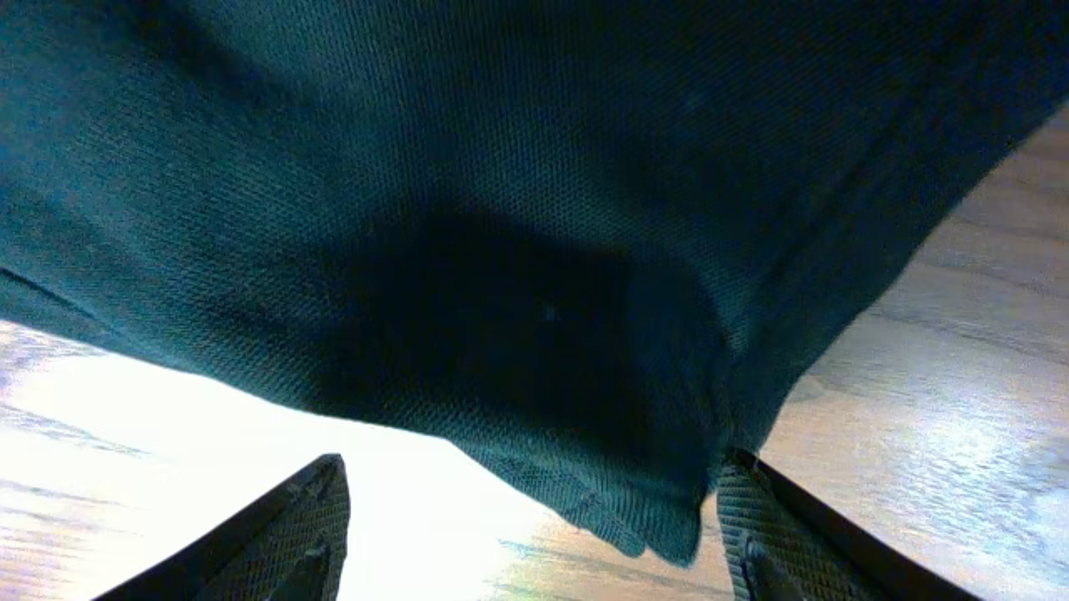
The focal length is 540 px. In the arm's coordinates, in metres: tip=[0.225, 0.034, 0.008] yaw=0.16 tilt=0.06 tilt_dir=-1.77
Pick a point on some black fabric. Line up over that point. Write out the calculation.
Black fabric: pixel (513, 226)
Going straight down, the gripper lands at: (530, 455)
Error right in the picture ~ -0.003 m
Error up in the picture ~ 0.043 m
Picture right, in the arm's axes = (cos(yaw), sin(yaw)) = (cos(0.16), sin(0.16)) = (0.987, 0.159)
Picture up, in the arm's axes = (-sin(yaw), cos(yaw)) = (-0.159, 0.987)
Move = error right * picture right + error up * picture up = -0.003 * (0.987, 0.159) + 0.043 * (-0.159, 0.987) = (-0.010, 0.042) m
Target = tip + move = (0.225, 0.034) + (-0.010, 0.042) = (0.215, 0.076) m
Distance to move = sqrt((-0.010)**2 + 0.042**2) = 0.043 m
Already lined up (within 0.02 m)? 0.043 >= 0.02, so no
